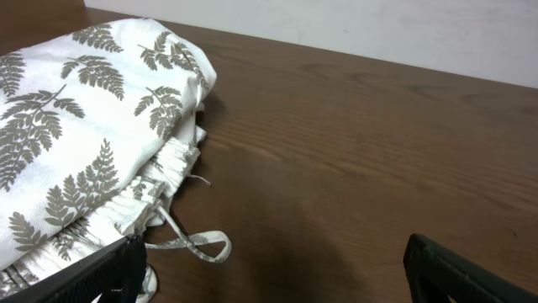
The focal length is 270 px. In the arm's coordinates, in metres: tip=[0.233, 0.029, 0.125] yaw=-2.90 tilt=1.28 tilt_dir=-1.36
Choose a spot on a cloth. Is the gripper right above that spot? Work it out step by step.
Cloth: pixel (102, 87)
Going straight down, the gripper lands: below the picture
Gap right in the picture ~ -0.147 m
Gap up in the picture ~ 0.168 m
Picture right, in the arm's axes = (cos(yaw), sin(yaw)) = (cos(-2.90), sin(-2.90)) = (-0.971, -0.239)
Picture up, in the arm's axes = (-sin(yaw), cos(yaw)) = (0.239, -0.971)
Move = gap right * picture right + gap up * picture up = -0.147 * (-0.971, -0.239) + 0.168 * (0.239, -0.971) = (0.183, -0.128) m
Target = tip + move = (0.233, 0.029) + (0.183, -0.128) = (0.416, -0.099) m
Length of the move = sqrt(0.183**2 + (-0.128)**2) = 0.223 m
Lined up (within 0.02 m)? 0.223 >= 0.02, so no
